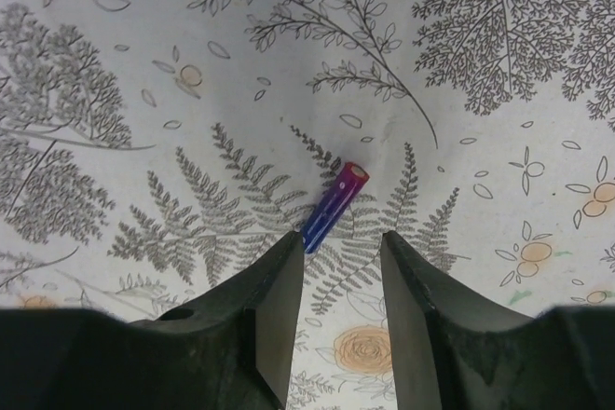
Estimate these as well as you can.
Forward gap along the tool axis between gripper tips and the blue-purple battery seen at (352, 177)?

Looks like 0.8 inches.

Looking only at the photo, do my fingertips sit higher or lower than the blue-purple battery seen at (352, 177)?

In the photo, the fingertips appear lower than the blue-purple battery seen at (352, 177).

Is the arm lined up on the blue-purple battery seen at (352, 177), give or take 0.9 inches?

yes

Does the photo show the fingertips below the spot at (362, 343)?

No.

